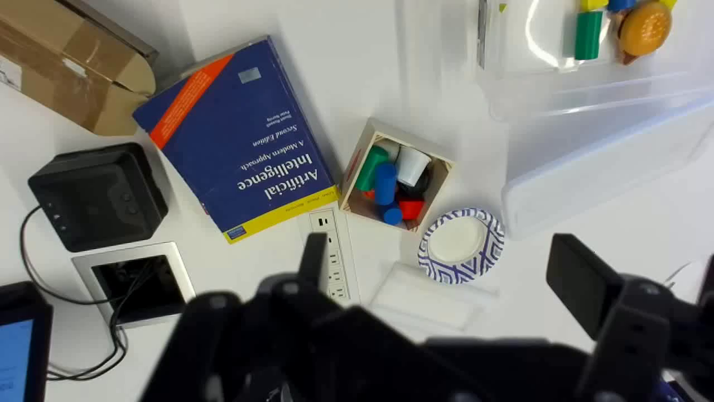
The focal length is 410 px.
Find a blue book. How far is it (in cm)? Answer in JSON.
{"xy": [237, 142], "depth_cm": 54.6}
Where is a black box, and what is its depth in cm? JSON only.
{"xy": [99, 195], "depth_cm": 52.7}
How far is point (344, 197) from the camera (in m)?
0.597
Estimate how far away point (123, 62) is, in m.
0.429
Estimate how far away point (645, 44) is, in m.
0.586
